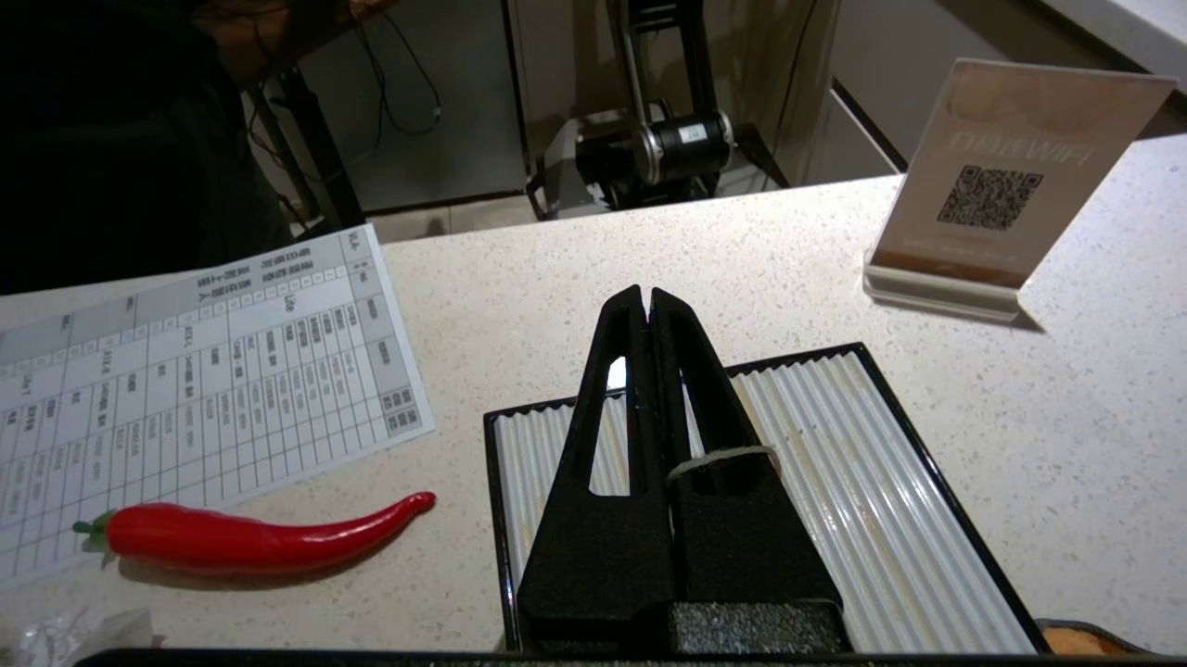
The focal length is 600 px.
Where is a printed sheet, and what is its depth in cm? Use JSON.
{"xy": [185, 390], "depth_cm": 38.0}
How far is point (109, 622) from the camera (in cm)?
27.6
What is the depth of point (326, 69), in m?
1.57
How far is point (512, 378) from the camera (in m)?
0.38
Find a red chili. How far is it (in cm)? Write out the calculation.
Position in the image: (250, 536)
Endpoints: (83, 546), (399, 532)
Span in pixels = √((399 − 83)² + (546 − 532)²) = 316 px
True span ≈ 17.1 cm
Distance = focal length × true span / span in pixels = 600 × 17.1 / 316 = 32.5 cm
